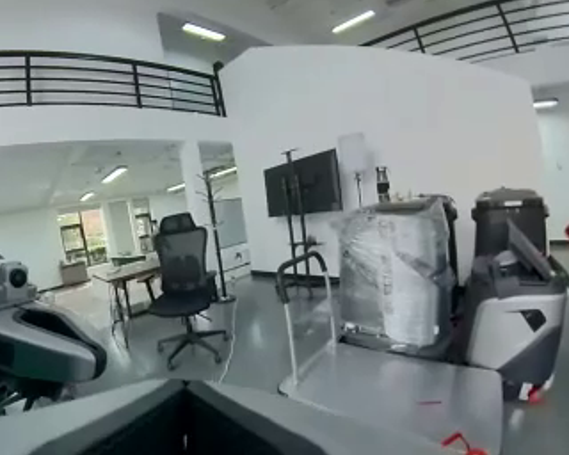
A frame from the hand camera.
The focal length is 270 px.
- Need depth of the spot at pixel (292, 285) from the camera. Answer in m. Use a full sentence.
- Relative to the camera, the spot at pixel (292, 285) sits at a depth of 3.675 m.
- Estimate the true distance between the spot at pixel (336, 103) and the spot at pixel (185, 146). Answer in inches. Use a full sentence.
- Measured point to point, the spot at pixel (336, 103) and the spot at pixel (185, 146) are 81.4 in apart.
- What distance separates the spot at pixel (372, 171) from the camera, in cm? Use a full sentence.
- The spot at pixel (372, 171) is at a depth of 314.6 cm.
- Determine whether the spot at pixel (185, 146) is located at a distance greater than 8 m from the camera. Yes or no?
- no
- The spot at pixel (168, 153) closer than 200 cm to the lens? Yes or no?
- no
